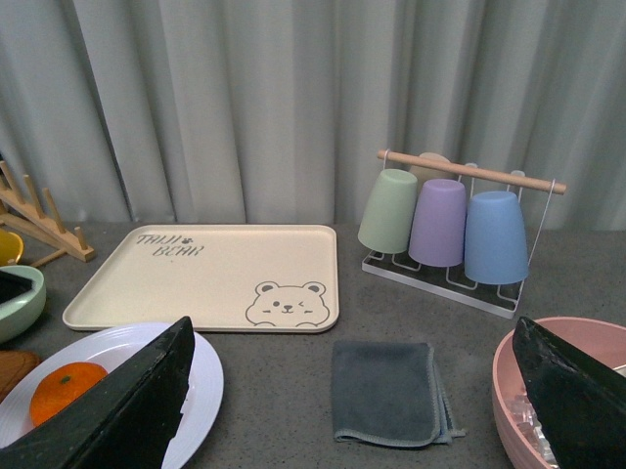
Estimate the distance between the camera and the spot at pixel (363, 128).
about 27.1 inches
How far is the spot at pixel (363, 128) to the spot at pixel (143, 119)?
about 15.1 inches
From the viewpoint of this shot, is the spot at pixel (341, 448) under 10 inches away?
nope
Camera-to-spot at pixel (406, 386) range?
about 16.9 inches
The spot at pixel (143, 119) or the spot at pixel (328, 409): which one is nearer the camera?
the spot at pixel (328, 409)
